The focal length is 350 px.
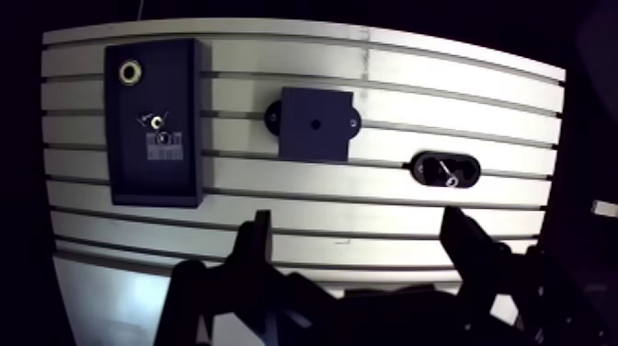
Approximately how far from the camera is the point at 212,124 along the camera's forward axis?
43.7 centimetres

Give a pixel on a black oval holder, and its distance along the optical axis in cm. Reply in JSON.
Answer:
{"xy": [446, 168], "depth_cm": 42.1}

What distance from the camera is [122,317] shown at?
495mm

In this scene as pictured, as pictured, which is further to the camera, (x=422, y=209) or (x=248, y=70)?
(x=422, y=209)

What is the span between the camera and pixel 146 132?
1.417 feet

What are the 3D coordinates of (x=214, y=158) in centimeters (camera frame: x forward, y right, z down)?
(44.7, -10.4, -2.3)

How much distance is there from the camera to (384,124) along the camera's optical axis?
0.443 metres

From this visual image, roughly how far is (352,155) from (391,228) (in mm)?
116

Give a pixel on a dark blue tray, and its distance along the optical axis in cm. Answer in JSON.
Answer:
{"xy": [155, 179], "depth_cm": 44.7}

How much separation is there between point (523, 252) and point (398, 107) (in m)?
0.327

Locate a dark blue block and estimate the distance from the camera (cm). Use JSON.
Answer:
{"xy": [314, 124], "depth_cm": 37.2}

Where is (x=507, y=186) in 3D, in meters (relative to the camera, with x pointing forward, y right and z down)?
(0.456, 0.313, 0.015)

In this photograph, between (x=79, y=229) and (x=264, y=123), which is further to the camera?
(x=79, y=229)

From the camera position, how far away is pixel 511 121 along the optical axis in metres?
0.433

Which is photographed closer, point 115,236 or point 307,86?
point 307,86

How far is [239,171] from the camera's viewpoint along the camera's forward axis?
45.1 centimetres

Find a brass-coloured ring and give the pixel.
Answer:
[130,72]

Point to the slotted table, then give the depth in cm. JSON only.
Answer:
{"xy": [276, 198], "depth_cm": 46.2}

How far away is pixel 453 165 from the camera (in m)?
0.425

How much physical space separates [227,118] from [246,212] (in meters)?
0.125

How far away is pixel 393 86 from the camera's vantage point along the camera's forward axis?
0.433m

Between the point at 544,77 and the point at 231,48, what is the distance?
457 millimetres
